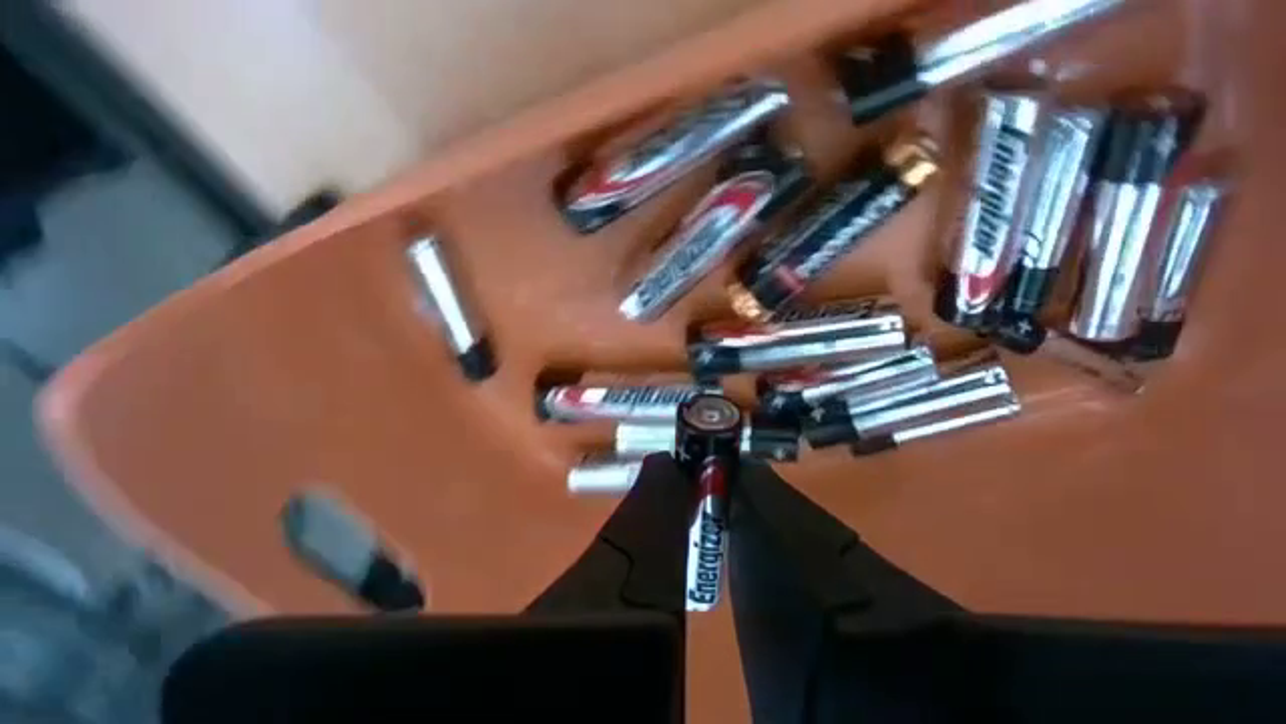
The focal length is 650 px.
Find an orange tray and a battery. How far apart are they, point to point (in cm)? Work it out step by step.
Orange tray: pixel (1092, 509), depth ≈ 14.2 cm
Battery: pixel (609, 184), depth ≈ 13.1 cm
Difference in the image plane ≈ 12.6 cm
Depth difference = 14.2 − 13.1 = 1.1 cm
Total distance = √(difference in the image plane² + depth difference²) = √(12.6² + 1.1²) = 12.6 cm
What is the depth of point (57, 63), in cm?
13.7
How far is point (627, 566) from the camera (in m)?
0.067
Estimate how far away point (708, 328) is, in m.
0.155
